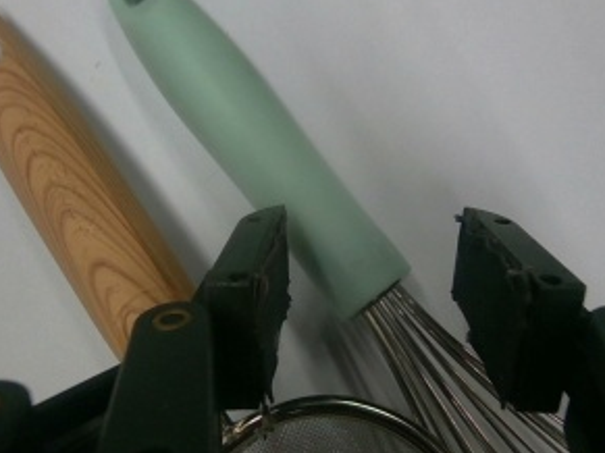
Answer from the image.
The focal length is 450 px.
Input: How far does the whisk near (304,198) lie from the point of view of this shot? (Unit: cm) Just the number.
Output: 11.5
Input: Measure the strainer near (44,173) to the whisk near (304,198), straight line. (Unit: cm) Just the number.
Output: 6.2
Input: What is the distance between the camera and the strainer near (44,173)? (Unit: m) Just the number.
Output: 0.110
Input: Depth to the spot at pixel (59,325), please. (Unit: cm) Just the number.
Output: 12.4
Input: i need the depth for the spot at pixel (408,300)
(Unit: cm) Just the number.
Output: 13.1
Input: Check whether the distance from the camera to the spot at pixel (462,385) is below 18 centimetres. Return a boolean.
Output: True
